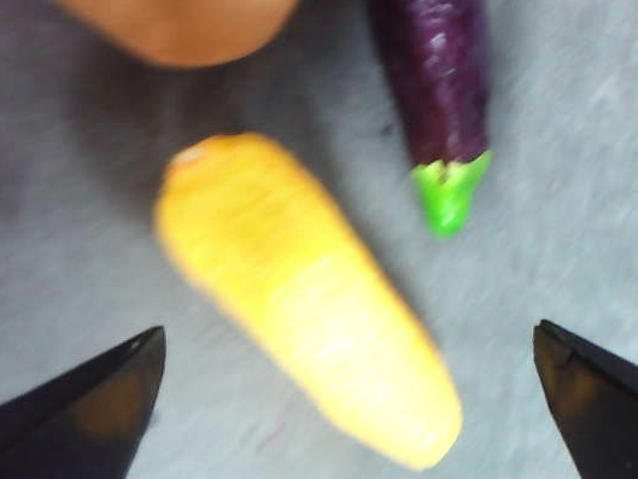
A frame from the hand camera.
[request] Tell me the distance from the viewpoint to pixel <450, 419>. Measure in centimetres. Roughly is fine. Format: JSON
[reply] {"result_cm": 18}
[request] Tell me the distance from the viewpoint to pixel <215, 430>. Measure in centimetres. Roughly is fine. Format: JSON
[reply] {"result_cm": 19}
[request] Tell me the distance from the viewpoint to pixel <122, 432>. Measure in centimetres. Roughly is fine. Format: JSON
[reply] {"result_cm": 11}
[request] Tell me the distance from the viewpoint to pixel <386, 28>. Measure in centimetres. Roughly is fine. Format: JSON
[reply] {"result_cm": 17}
